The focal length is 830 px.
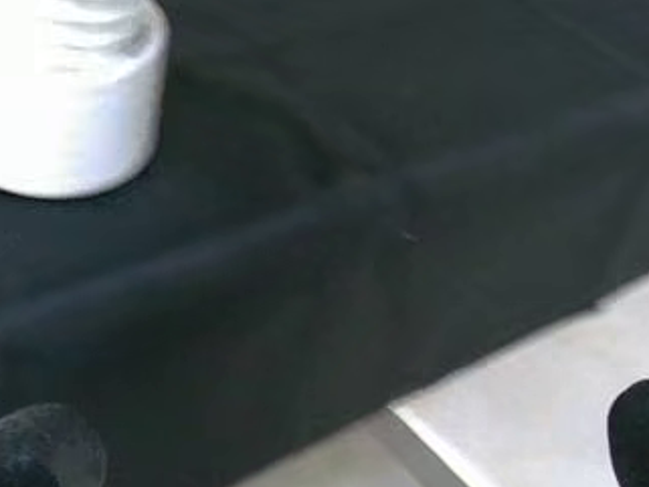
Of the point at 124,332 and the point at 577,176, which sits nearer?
the point at 124,332

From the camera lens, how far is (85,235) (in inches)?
9.22

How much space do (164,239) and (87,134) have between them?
0.118ft

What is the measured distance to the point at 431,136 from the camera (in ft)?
0.986

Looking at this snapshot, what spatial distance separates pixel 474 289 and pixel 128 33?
0.178 m

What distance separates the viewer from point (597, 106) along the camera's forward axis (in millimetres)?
339

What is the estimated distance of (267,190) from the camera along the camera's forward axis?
0.862 feet

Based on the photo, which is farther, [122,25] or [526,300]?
[526,300]

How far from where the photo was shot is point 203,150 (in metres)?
0.270

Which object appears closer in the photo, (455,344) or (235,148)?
(235,148)

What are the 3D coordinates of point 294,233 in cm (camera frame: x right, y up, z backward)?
(-1.0, 0.3, -25.7)

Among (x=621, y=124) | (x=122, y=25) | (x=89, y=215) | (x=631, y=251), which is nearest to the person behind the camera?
(x=122, y=25)

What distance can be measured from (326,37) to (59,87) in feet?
0.481

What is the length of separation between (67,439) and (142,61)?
0.485ft

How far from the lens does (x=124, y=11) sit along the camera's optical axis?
20.7 cm

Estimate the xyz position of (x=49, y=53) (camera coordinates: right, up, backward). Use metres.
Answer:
(-0.068, 0.047, -0.207)

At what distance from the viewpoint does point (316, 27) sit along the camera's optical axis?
341 mm

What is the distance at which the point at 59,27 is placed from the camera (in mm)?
203

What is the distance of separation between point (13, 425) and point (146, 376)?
0.540 feet

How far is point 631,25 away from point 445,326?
0.170 metres

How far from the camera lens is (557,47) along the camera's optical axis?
1.198 ft

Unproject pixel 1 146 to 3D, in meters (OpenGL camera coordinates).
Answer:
(-0.089, 0.027, -0.228)

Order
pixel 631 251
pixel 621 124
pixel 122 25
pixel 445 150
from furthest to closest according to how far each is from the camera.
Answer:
1. pixel 631 251
2. pixel 621 124
3. pixel 445 150
4. pixel 122 25
